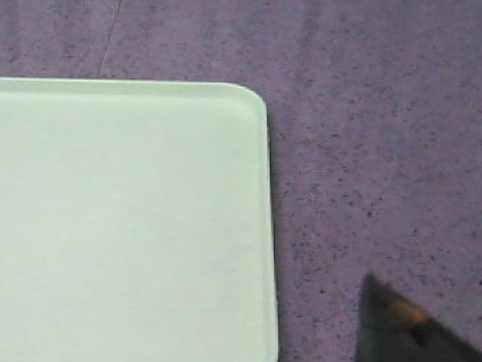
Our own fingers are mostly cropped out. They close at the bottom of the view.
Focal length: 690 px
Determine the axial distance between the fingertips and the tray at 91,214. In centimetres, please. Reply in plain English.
The along-axis distance from the fingertips to the tray at 91,214 works out to 27 centimetres.

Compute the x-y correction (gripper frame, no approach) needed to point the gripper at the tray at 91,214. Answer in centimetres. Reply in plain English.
To line the gripper up with the tray at 91,214 in its own frame, it should move 4 centimetres left and 10 centimetres down.

